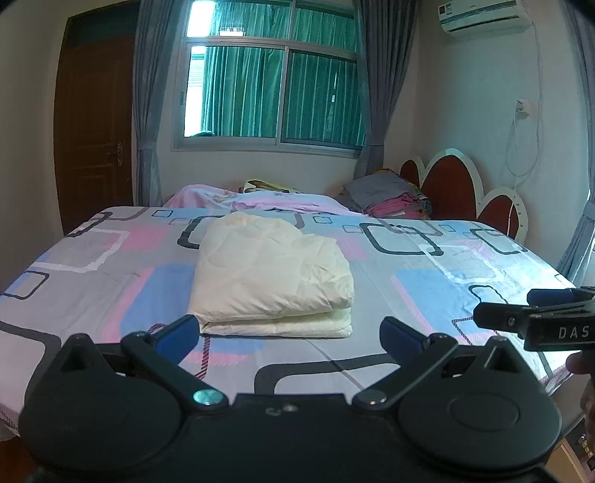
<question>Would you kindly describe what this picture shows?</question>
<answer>A bedroom is seen from behind a black gripper, with a folded cream padded item lying on a large patterned bed in front of a window.</answer>
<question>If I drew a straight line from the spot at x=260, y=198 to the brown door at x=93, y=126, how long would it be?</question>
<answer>I'd say 1.81 meters.</answer>
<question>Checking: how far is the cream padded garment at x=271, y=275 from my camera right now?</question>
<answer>It's 0.43 meters away.</answer>
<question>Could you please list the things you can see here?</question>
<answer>I can see a bed with a patterned sheet, a folded cream padded item, piles of fabric, a headboard, a window, curtains, a door, an air conditioner and black grippers.</answer>
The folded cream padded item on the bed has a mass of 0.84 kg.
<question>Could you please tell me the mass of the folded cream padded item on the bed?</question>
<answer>The folded cream padded item has a mass of 0.84 kg.</answer>
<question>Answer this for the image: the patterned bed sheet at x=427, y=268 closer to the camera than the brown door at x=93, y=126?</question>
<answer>Yes</answer>
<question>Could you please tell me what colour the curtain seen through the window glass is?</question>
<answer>Green or teal</answer>
